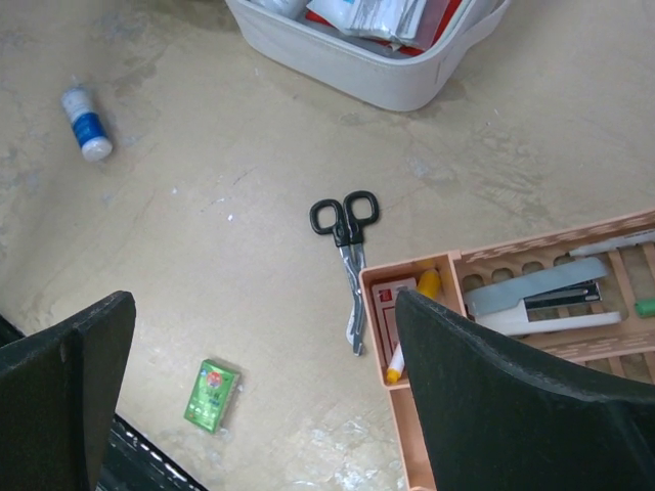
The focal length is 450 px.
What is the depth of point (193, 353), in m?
0.439
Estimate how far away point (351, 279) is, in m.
0.402
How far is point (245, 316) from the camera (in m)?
0.429
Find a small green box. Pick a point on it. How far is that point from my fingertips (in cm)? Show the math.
Where the fingertips would meet: at (264, 298), depth ≈ 15.0 cm
Small green box: at (217, 378), depth ≈ 40.9 cm
Ahead = object depth - fingertip depth = 40.9 - 15.0 = 25.9 cm
Right of the fingertips ≈ -4.6 cm
Down from the fingertips ≈ 10.1 cm
Distance = √(ahead² + right² + down²) = √(25.9² + (-4.6)² + 10.1²) = 28.2 cm
